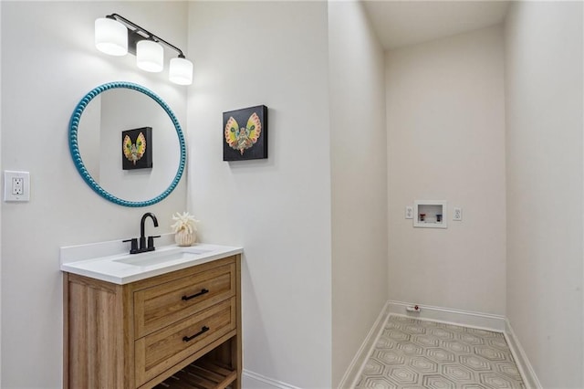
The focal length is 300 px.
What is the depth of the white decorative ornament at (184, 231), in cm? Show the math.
Edges: (184, 212), (184, 246)
Actual size: about 22.1 cm
Size in the image = 246 - 212 = 34 px
Distance = focal length * actual size / size in the image = 300 * 22.1 / 34 = 195.0 cm
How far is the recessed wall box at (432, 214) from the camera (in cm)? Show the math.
Edges: (413, 214), (446, 214)
Actual size: about 31.1 cm
Size in the image = 446 - 413 = 33 px
Distance = focal length * actual size / size in the image = 300 * 31.1 / 33 = 282.7 cm
